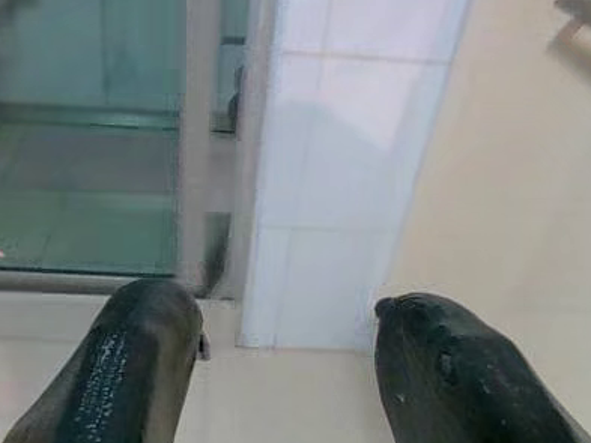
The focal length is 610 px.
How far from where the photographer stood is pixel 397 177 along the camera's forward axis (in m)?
0.905

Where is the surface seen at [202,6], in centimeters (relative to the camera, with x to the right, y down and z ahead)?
(-12.5, -28.5, 81.4)

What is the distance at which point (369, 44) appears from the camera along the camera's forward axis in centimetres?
80.0

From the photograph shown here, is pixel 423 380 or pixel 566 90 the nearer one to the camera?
pixel 423 380

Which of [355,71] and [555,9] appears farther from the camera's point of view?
[355,71]

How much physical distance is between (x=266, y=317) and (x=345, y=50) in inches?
17.77

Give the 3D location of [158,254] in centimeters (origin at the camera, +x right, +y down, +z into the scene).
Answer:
(-25.0, 6.0, 109.1)

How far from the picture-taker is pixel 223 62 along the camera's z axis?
0.860 meters

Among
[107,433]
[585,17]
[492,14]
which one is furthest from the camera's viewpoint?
[492,14]

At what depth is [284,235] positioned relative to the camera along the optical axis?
3.087ft

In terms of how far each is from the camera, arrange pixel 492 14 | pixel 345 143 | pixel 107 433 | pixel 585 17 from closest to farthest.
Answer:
1. pixel 107 433
2. pixel 585 17
3. pixel 492 14
4. pixel 345 143

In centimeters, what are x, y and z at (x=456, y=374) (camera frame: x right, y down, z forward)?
(1.9, 1.8, 7.3)

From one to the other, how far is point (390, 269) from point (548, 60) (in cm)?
45.8

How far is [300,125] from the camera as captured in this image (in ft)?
2.798

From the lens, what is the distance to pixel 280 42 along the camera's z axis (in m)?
0.793

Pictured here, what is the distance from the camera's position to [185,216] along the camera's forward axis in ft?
3.274

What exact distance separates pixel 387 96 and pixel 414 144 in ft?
0.276

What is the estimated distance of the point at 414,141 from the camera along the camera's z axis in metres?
0.878

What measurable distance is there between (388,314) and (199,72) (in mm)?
805

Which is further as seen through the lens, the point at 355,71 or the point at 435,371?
the point at 355,71

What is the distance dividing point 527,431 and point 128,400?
0.137 feet

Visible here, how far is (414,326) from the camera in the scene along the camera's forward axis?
8.7 centimetres

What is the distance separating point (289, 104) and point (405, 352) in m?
0.768
